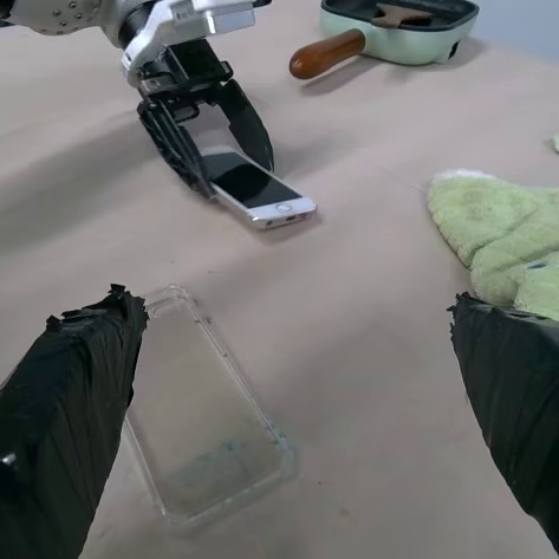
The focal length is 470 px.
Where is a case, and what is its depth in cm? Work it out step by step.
Pixel: (212, 454)
Opposite edges: (130, 442), (239, 373)
Size in the image = sqrt((239 - 130)^2 + (442 - 373)^2) = 129 px
Real size ≈ 6.1 cm
Distance = focal length * real size / size in the image = 470 * 6.1 / 129 = 22.2 cm
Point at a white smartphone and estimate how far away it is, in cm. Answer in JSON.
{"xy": [246, 186], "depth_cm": 33.2}
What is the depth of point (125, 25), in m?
0.327
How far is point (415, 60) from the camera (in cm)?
52.2
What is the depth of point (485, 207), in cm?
31.3
